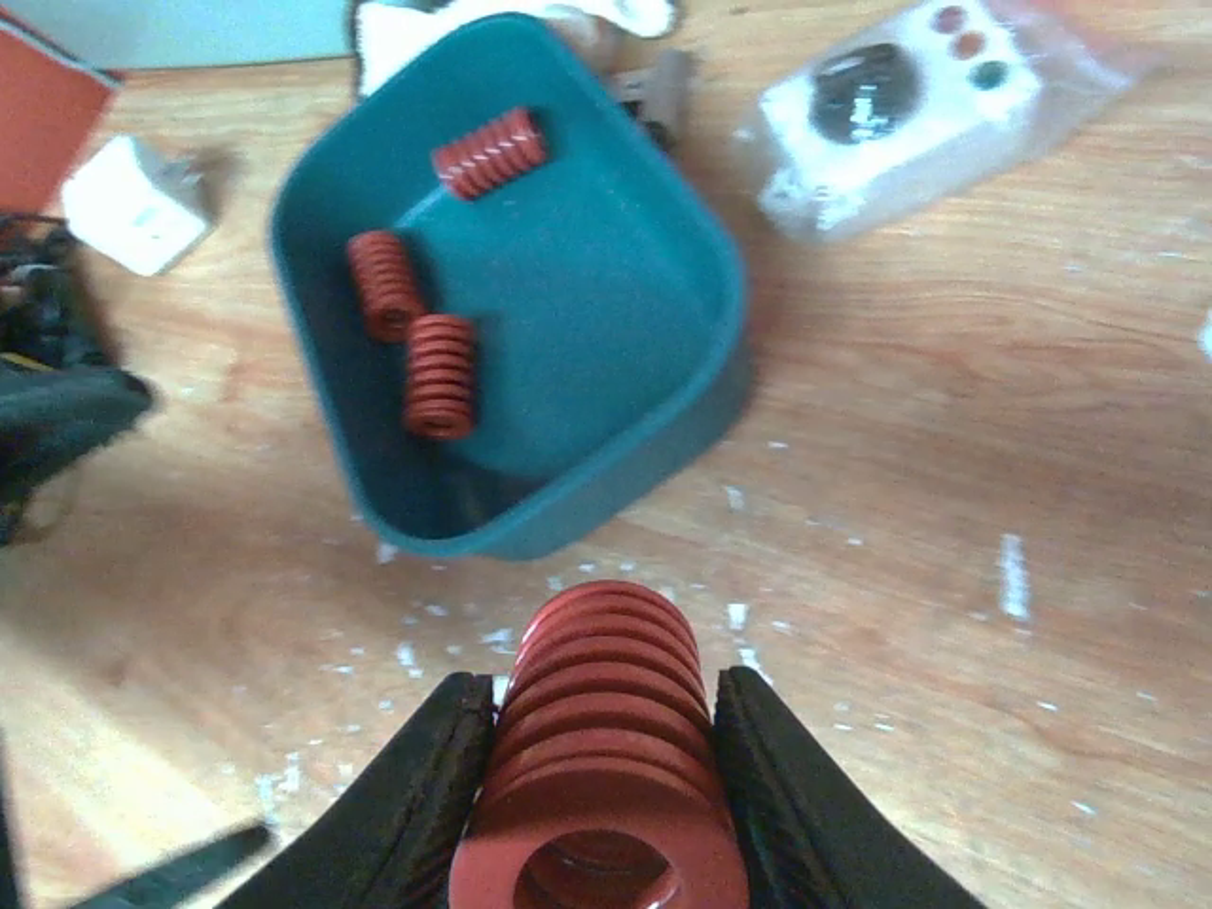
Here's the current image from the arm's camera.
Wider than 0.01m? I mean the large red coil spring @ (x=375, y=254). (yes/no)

yes

